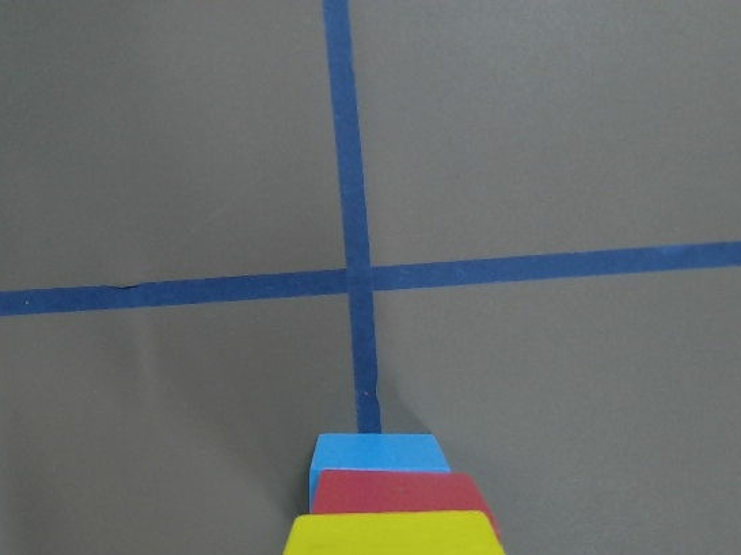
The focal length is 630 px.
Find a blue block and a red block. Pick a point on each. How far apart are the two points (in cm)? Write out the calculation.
Blue block: pixel (403, 453), depth: about 23.7 cm
Red block: pixel (346, 491), depth: about 19.2 cm
Difference in the image plane: about 2.1 cm
Depth difference = 23.7 - 19.2 = 4.5 cm
Distance = sqrt(difference in the image plane^2 + depth difference^2) = sqrt(2.1^2 + 4.5^2) = 5.0 cm
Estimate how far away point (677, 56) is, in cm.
25.1
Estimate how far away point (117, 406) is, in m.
0.265
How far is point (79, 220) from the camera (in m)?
0.258
